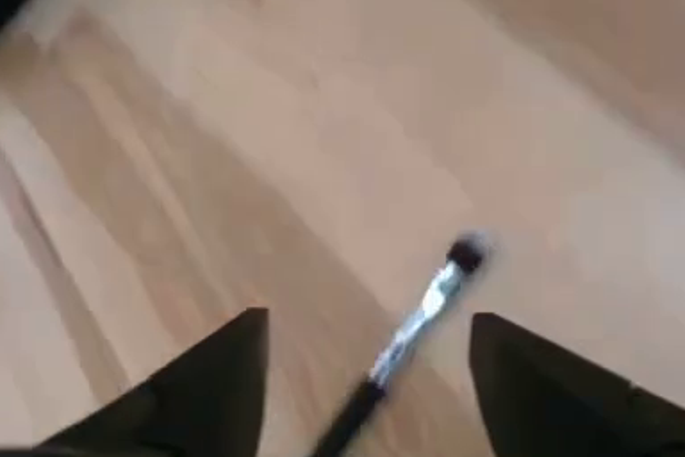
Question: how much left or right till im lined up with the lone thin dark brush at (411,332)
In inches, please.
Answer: right 0.7

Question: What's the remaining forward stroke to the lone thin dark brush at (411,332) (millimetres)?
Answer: 58

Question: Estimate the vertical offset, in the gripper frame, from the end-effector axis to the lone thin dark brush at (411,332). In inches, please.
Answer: down 1.3

